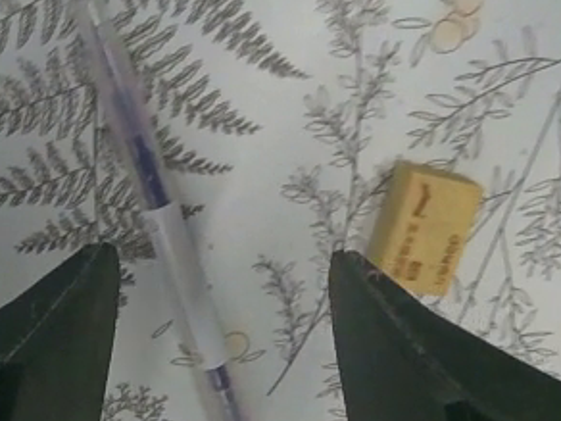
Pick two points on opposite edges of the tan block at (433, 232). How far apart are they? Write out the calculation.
True span ≈ 2.4 cm
Edges: (379, 213), (464, 244)
Apparent span = √((464 − 379)² + (244 − 213)²) = 90 px
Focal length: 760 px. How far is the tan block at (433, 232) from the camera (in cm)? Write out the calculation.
Distance from the camera = focal length × true span / apparent span = 760 × 2.4 / 90 = 20.3 cm
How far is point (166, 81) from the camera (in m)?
0.19
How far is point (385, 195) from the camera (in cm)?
20.6
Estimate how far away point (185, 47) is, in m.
0.18
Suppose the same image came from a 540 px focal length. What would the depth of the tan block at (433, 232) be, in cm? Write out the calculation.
Distance from the camera = focal length × true span / apparent span = 540 × 2.4 / 90 = 14.4 cm
